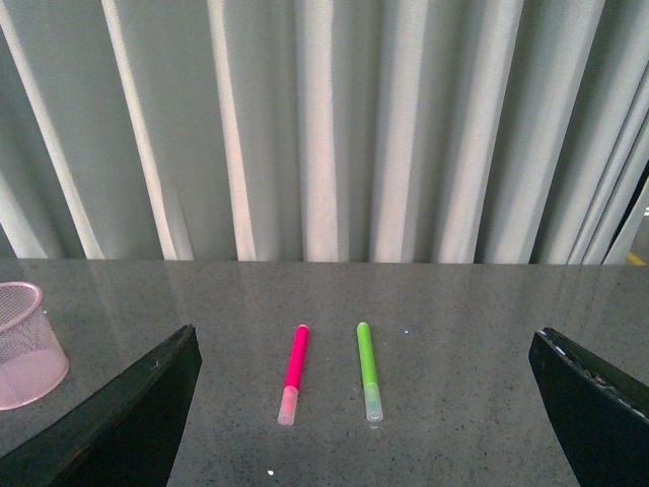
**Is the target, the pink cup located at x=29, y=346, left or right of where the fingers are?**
Left!

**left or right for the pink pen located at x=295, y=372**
Left for the pink pen located at x=295, y=372.

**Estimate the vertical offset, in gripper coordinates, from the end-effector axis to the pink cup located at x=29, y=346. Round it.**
The gripper should go 8 in down.

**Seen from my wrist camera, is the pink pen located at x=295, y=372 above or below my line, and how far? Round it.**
You need 10 in down.

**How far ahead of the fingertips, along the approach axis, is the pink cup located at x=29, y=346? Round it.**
Roughly 8 in.

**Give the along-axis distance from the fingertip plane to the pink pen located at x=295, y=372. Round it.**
9 in.

